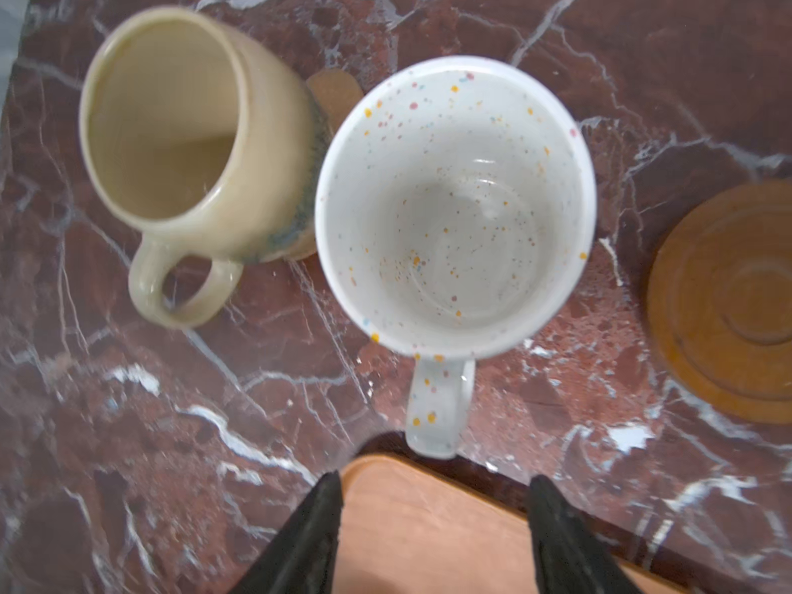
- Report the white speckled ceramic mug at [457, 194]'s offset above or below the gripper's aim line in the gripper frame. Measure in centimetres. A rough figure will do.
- 5 cm up
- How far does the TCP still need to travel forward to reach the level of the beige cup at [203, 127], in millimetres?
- approximately 154 mm
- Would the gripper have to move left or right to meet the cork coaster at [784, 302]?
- right
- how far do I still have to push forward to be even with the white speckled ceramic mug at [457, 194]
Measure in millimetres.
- approximately 143 mm
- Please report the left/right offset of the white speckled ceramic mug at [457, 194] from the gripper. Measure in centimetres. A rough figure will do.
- 2 cm right
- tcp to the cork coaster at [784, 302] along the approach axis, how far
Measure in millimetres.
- approximately 83 mm
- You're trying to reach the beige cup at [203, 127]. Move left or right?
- left
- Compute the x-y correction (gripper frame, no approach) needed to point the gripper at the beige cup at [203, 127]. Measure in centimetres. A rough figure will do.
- 13 cm left and 8 cm up
